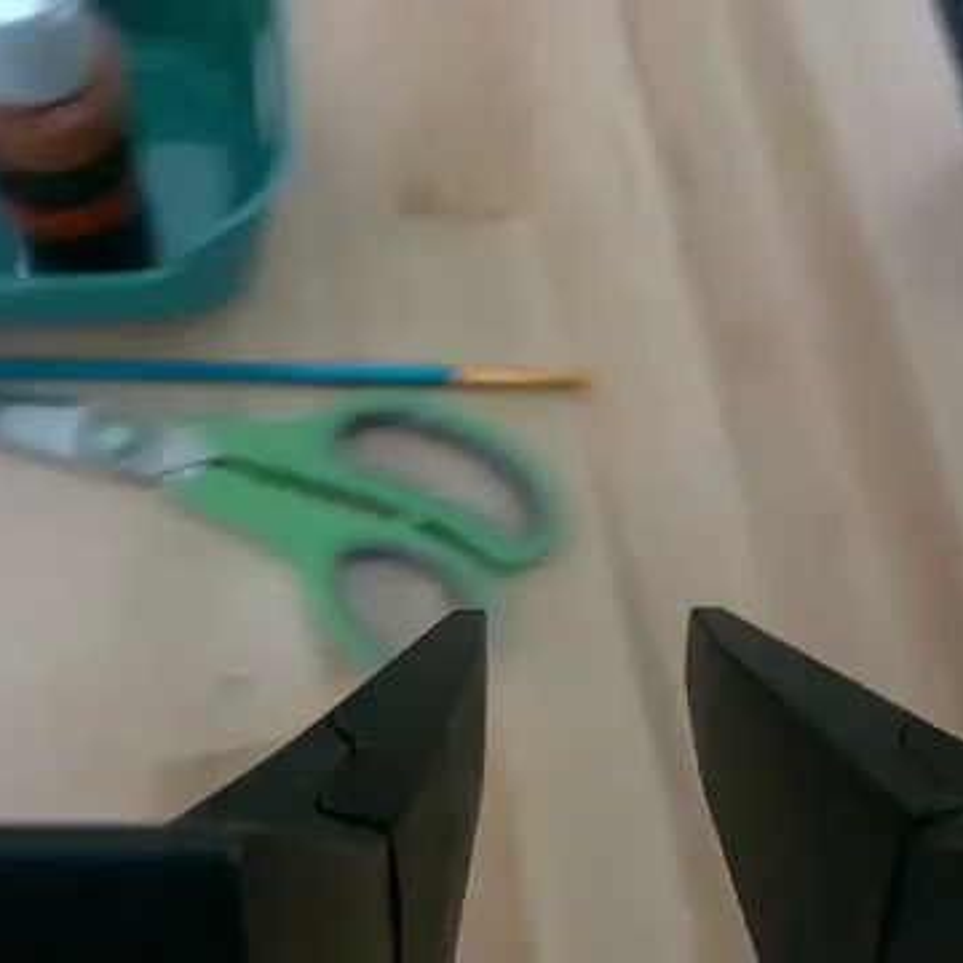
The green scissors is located 14.1 cm from the end effector's fingertips.
